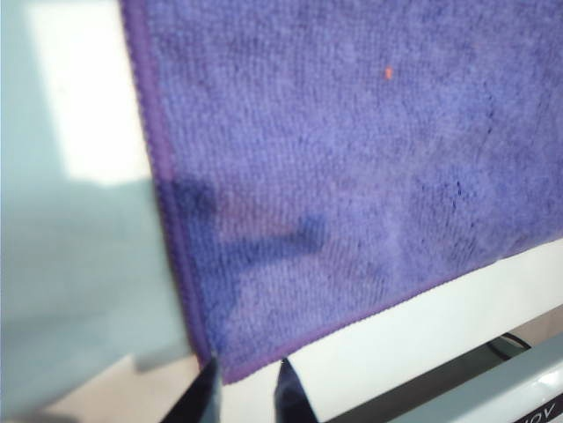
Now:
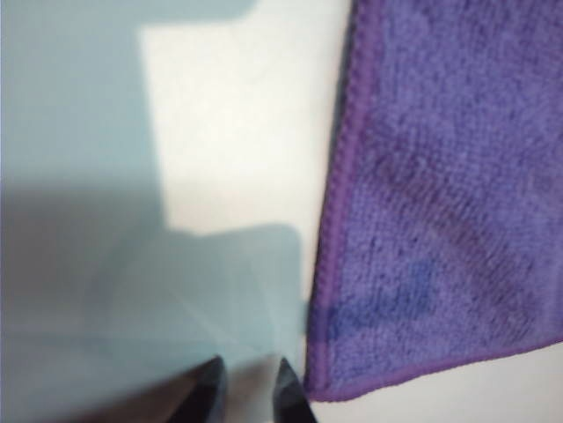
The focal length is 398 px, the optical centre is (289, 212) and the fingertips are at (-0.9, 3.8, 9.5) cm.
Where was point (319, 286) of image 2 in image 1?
[185, 302]
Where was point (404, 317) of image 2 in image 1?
[270, 306]
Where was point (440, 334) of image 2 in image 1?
[309, 310]
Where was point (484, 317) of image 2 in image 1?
[343, 289]
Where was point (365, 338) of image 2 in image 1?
[243, 330]
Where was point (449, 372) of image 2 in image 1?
[328, 337]
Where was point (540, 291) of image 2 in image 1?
[378, 259]
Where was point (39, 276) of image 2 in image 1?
out of view
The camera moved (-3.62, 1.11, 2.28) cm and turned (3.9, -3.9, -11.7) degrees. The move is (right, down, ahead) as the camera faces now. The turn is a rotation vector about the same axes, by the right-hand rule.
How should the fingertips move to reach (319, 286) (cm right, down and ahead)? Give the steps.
Same point in image 1: (185, 302)
Lens distortion: small
With the camera's turn undone = (185, 302) rotated by (-3.9, 3.9, 11.7) degrees = (193, 309)
Parallax in x = 193 - 319 = -126 px
Pixels from centre = 193 - 289 = -96 px
Depth = (focal length * move right - pixels from centre * move ahead) / parallax = (398 * (-3.62) - (-96) * 2.28) / (-126) = (-1440.76 - (-218.88)) / (-126) = -1221.88 / (-126) = 9.7 cm
Right of the camera = (x - centre x) * depth / focal length = (319 - 289) * 9.7 / 398 = 0.7 cm
Down from the camera = (y - centre y) * depth / focal length = (286 - 212) * 9.7 / 398 = 1.8 cm
From the fingertips = (right, down, depth) - fingertips = (0.7, 1.8, 9.7) - (-0.9, 3.8, 9.5) = (1.6, -2.0, 0.2) cm
Is that point where the fingertips would close? maybe
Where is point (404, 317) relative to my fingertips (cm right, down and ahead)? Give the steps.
Same point in image 1: (270, 306)
Lens distortion: small
With the camera's turn undone = (270, 306) rotated by (-3.9, 3.9, 11.7) degrees = (275, 331)
Parallax in x = 275 - 404 = -129 px
Pixels from centre = 275 - 289 = -14 px
Depth = (focal length * move right - pixels from centre * move ahead) / parallax = (398 * (-3.62) - (-14) * 2.28) / (-129) = (-1440.76 - (-31.92)) / (-129) = -1408.84 / (-129) = 10.9 cm
Right of the camera = (x - centre x) * depth / focal length = (404 - 289) * 10.9 / 398 = 3.1 cm
Down from the camera = (y - centre y) * depth / focal length = (317 - 212) * 10.9 / 398 = 2.9 cm
From the fingertips = (right, down, depth) - fingertips = (3.1, 2.9, 10.9) - (-0.9, 3.8, 9.5) = (4.0, -0.9, 1.4) cm
Is that point where the fingertips would close? no
